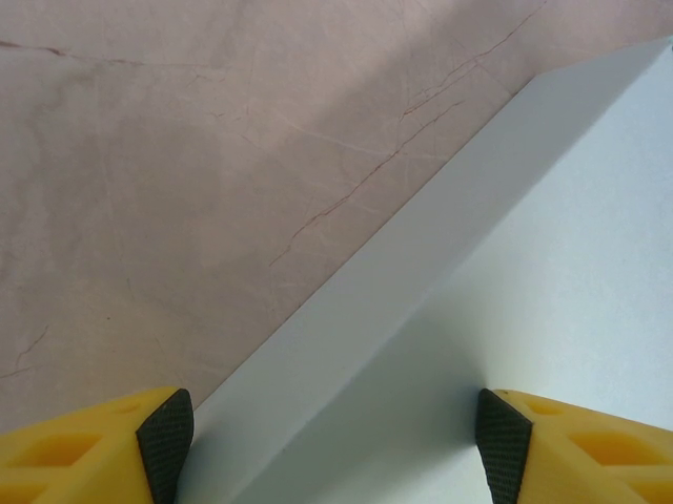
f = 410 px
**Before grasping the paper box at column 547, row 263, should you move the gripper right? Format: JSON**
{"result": true}

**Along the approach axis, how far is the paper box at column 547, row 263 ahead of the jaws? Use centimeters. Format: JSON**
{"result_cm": 1.1}

